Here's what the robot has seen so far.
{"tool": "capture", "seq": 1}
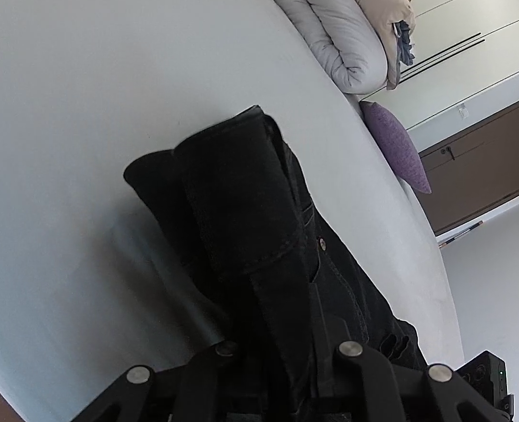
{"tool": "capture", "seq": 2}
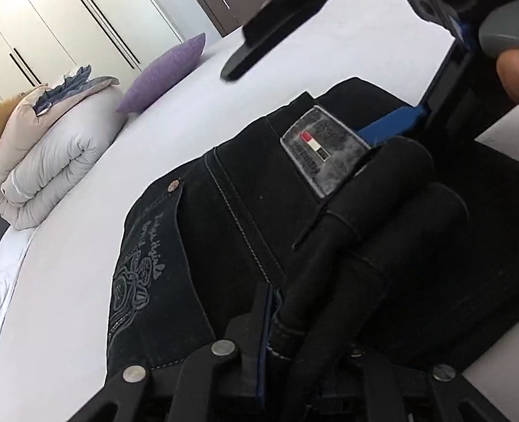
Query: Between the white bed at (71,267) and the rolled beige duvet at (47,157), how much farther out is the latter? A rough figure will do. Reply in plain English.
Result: 434 millimeters.
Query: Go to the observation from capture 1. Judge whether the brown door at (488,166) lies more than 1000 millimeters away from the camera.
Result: Yes
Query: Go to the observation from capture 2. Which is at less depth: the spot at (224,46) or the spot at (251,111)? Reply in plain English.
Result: Looks like the spot at (251,111).
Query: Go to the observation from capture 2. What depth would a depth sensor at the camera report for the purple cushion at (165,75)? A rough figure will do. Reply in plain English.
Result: The camera is 948 millimeters from the purple cushion at (165,75).
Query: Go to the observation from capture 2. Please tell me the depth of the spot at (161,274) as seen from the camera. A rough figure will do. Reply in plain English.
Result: Depth: 165 millimeters.
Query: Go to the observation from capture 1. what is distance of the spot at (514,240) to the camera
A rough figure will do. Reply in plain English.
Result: It's 1832 millimeters away.
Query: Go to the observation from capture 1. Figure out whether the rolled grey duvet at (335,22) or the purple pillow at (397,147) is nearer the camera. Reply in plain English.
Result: The rolled grey duvet is closer to the camera.
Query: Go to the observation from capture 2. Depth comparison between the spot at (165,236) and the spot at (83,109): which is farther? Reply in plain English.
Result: The spot at (83,109) is further away.
